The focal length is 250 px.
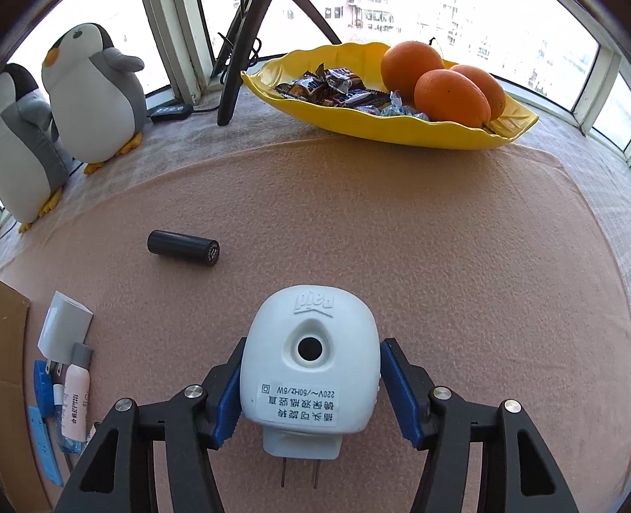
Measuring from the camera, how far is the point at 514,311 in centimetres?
12.2

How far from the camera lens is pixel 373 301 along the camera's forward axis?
5.18 inches

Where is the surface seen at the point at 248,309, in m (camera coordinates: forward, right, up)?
(0.132, -0.037, -0.029)

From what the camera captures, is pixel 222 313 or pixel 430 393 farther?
pixel 222 313

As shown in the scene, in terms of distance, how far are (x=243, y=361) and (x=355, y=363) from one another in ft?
0.13

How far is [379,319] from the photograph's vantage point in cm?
12.7

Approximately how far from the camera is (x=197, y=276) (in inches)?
5.64

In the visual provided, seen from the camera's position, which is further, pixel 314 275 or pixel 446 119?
pixel 446 119

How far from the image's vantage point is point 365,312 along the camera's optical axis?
0.297ft

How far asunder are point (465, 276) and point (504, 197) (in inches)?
3.92

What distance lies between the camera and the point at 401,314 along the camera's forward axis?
127 mm

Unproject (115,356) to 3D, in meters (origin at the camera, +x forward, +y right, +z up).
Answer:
(0.118, -0.133, -0.063)

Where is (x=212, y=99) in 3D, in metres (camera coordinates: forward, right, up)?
(0.263, -0.133, 0.208)

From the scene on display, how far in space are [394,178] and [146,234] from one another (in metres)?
0.19

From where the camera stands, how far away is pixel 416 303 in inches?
5.11

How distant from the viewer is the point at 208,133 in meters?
0.22

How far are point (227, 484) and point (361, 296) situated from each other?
129 millimetres

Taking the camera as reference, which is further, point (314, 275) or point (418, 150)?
point (418, 150)

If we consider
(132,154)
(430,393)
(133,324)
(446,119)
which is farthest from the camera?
(132,154)

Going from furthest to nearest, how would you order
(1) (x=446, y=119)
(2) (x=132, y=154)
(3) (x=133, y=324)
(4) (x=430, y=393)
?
(2) (x=132, y=154)
(1) (x=446, y=119)
(3) (x=133, y=324)
(4) (x=430, y=393)

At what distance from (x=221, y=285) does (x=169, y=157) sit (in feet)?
0.54

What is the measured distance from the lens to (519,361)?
0.11 m

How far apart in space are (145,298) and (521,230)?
0.28 m
